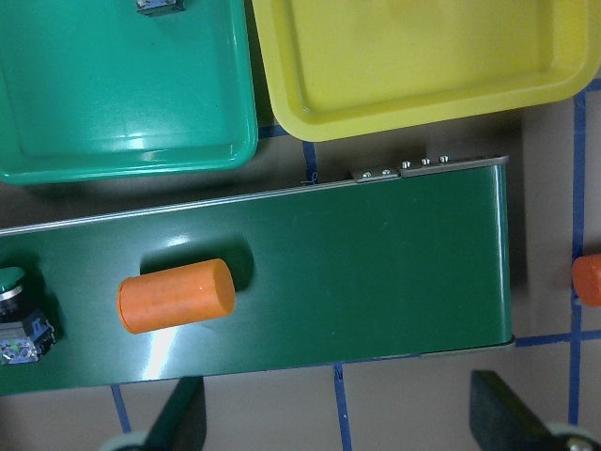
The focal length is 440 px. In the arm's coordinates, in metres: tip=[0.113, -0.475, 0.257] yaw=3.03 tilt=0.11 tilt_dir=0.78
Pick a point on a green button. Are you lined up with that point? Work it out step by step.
Green button: at (14, 315)
Where the gripper would land: (333, 252)
Gap right in the image ~ -0.258 m
Gap up in the image ~ -0.046 m
Image right, in the arm's axes = (cos(yaw), sin(yaw)) = (cos(3.03), sin(3.03)) = (-0.994, 0.111)
Image up, in the arm's axes = (-sin(yaw), cos(yaw)) = (-0.111, -0.994)
Move = gap right * image right + gap up * image up = -0.258 * (-0.994, 0.111) + (-0.046) * (-0.111, -0.994) = (0.262, 0.017) m
Goal = tip + move = (0.113, -0.475) + (0.262, 0.017) = (0.375, -0.458) m
Distance to move = sqrt(0.262**2 + 0.017**2) = 0.263 m
Lined up (within 0.02 m)? 0.263 >= 0.02, so no
